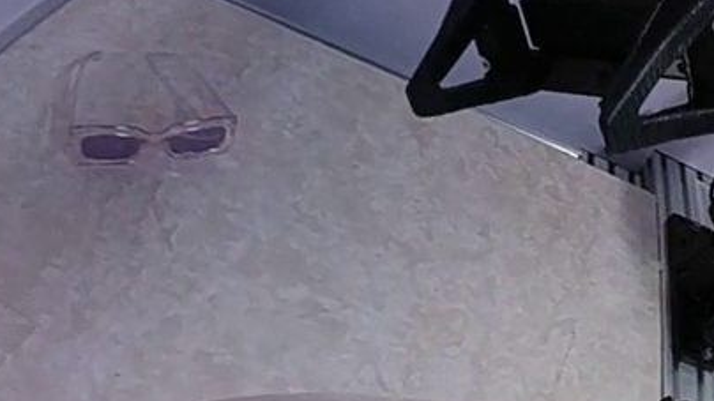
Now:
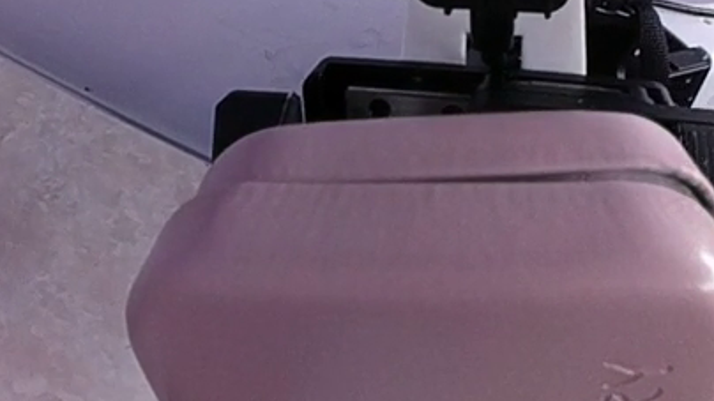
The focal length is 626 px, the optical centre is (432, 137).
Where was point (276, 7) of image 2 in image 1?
out of view
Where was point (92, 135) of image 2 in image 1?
[323, 68]
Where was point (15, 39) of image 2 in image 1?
out of view
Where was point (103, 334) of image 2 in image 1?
[355, 245]
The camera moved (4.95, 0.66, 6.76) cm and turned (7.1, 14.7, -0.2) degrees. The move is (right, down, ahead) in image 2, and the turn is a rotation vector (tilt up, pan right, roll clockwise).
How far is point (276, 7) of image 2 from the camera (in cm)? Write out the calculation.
Same point in image 1: out of view, so can't triangulate
Depth ≈ 62.4 cm
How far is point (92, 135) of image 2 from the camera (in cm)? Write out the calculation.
Same point in image 1: (323, 68)
Lens distortion: too large to triangulate
Depth ≈ 55.1 cm
